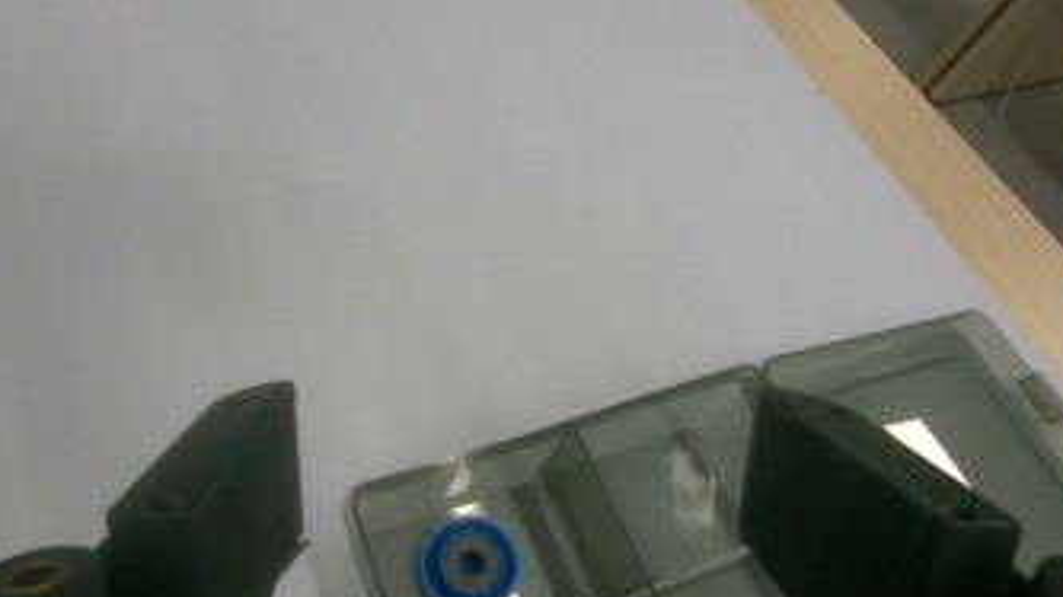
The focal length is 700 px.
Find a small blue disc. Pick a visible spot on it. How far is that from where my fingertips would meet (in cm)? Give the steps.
Where the fingertips would meet: pixel (513, 420), depth ~ 11.2 cm
Small blue disc: pixel (470, 566), depth ~ 20.6 cm
Ahead = object depth - fingertip depth = 20.6 - 11.2 = 9.4 cm
Right of the fingertips ~ -0.5 cm
Down from the fingertips ~ 4.9 cm
Distance = sqrt(ahead**2 + right**2 + down**2) = sqrt(9.4**2 + (-0.5)**2 + 4.9**2) = 10.6 cm
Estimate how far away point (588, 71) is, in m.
0.332
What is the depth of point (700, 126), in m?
0.327
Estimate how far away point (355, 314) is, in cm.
24.7
